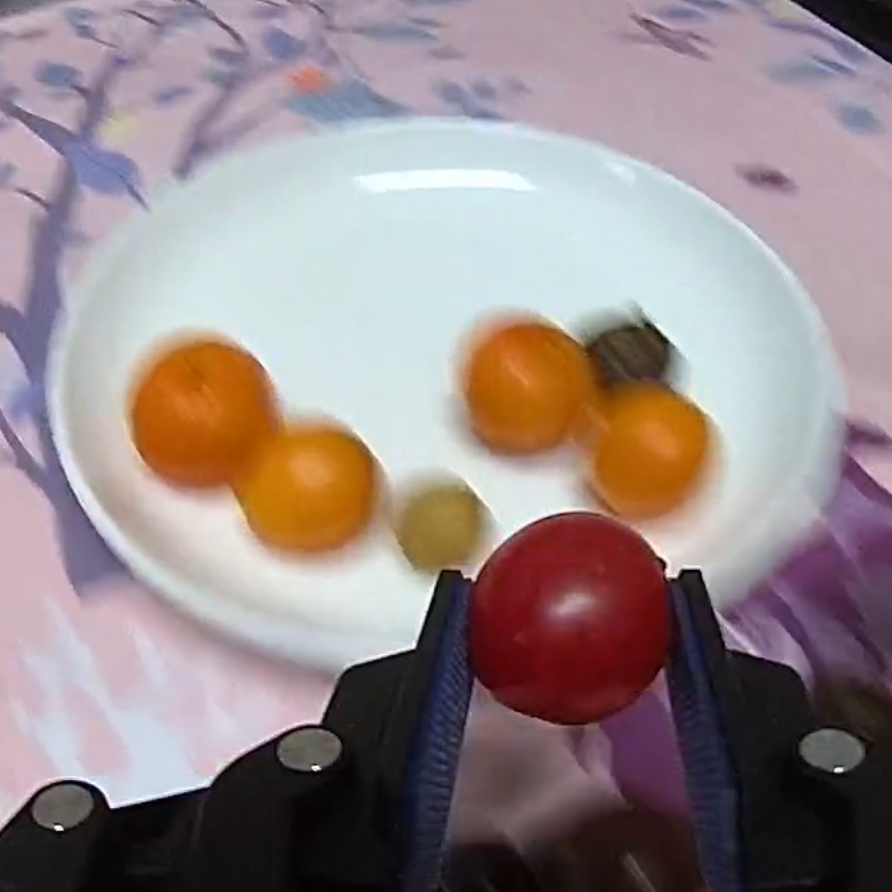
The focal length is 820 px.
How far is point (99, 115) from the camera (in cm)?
37.2
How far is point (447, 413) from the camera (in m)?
0.26
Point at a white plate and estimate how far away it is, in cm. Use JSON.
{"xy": [445, 212], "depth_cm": 33.6}
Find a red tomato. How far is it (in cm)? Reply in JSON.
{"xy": [570, 618], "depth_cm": 10.5}
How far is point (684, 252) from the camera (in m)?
0.33
